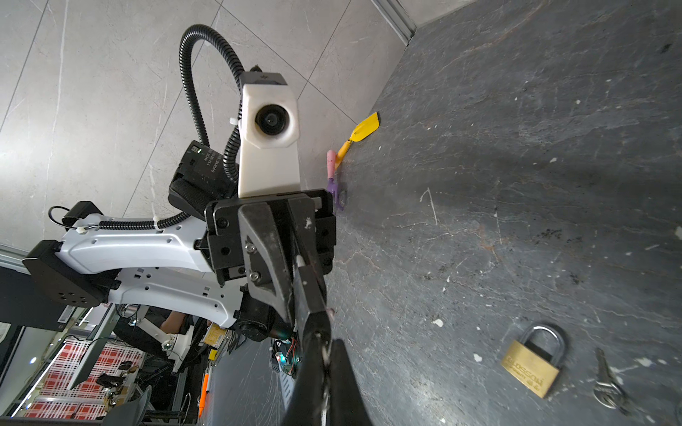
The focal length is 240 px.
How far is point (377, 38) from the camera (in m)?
0.706
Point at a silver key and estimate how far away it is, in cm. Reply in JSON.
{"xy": [609, 395], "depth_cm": 17.5}
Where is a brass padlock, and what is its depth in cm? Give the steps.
Pixel: (536, 373)
Edges: (521, 382), (553, 328)
Apparent size = √((553 - 521)² + (382 - 328)²) = 63 px
Real size ≈ 5.2 cm
Depth = focal length · real size / apparent size = 240 · 5.2 / 63 = 19.8 cm
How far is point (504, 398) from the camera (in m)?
0.220
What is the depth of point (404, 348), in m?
0.315
